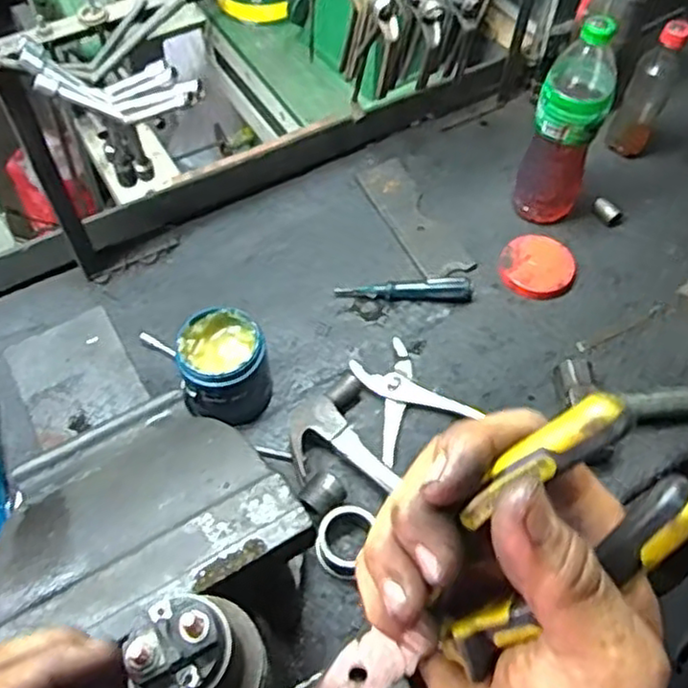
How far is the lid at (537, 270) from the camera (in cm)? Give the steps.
Opposite edges: (498, 267), (576, 267)
Real size across the line of sight ≈ 9.9 cm
Size in the image = 576 − 498 = 78 px
Focal length ≈ 700 px
Depth = focal length × real size ÷ size in the image = 700 × 9.9 ÷ 78 = 88.8 cm
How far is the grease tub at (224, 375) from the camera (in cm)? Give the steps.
Opposite edges: (231, 308), (232, 426)
Real size across the line of sight ≈ 12.6 cm
Size in the image = √((232 − 231)² + (426 − 308)²) = 118 px
Depth = focal length × real size ÷ size in the image = 700 × 12.6 ÷ 118 = 74.7 cm
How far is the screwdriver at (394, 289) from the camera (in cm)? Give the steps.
Opposite edges: (334, 289), (472, 289)
Real size across the line of sight ≈ 17.0 cm
Size in the image = 472 − 334 = 138 px
Depth = focal length × real size ÷ size in the image = 700 × 17.0 ÷ 138 = 86.2 cm
